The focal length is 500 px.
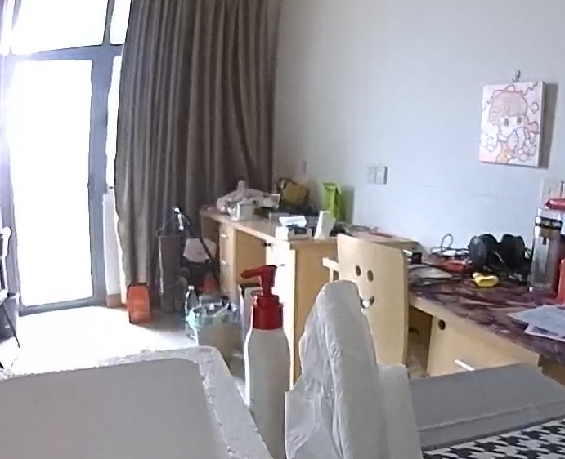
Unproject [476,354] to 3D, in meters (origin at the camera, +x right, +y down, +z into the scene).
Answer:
(0.400, 0.248, 0.963)

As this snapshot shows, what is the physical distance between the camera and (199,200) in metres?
3.863

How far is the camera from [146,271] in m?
3.668

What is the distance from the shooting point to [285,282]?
2.063 m

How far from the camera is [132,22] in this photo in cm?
355.1

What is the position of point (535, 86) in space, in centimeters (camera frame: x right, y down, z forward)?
(79.8, -52.9, 149.7)

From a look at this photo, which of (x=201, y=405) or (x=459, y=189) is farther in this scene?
(x=459, y=189)

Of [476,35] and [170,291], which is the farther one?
[170,291]

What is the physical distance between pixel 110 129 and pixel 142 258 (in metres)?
1.060

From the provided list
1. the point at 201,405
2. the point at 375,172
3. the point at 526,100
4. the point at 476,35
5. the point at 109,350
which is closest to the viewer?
the point at 201,405

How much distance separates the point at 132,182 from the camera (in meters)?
3.681

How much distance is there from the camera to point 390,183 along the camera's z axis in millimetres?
2368

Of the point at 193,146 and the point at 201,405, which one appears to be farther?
the point at 193,146

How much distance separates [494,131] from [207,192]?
100.48 inches

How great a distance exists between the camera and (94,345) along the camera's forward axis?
2.917 m

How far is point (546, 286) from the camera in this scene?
49.52 inches

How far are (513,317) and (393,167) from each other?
1444 millimetres

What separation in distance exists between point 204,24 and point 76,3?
1076 millimetres

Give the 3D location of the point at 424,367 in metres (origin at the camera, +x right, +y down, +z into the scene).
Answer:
(0.351, 0.335, 1.173)

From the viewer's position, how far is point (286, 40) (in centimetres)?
372.1

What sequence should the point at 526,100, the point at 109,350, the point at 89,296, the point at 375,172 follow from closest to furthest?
1. the point at 526,100
2. the point at 375,172
3. the point at 109,350
4. the point at 89,296

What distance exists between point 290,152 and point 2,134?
2.168m

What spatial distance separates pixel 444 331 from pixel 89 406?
938mm
